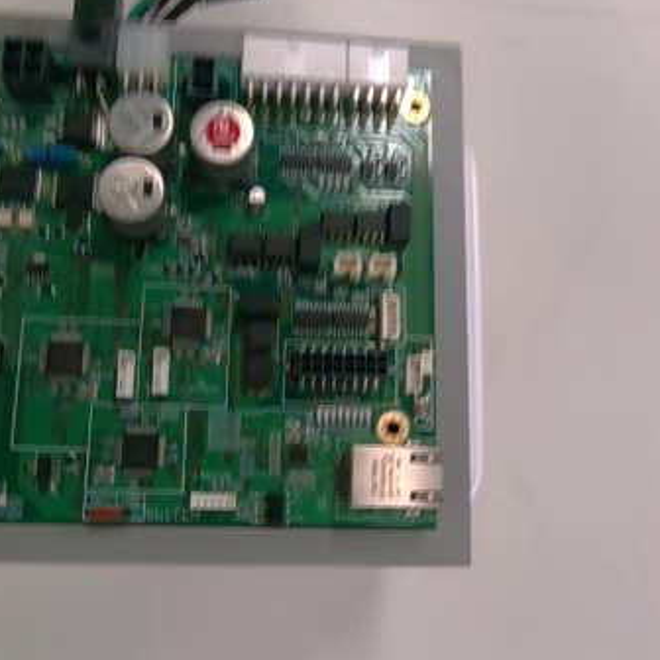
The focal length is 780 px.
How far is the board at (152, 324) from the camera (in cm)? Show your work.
Physical span ≈ 13.1 cm
Edge pixels: (152, 75), (152, 523)
Apparent span = 523 - 75 = 448 px
Distance from the camera = focal length * physical span / apparent span = 780 * 13.1 / 448 = 22.8 cm
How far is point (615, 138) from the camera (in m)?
0.425
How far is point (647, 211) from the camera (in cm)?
41.7
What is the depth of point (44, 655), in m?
0.338
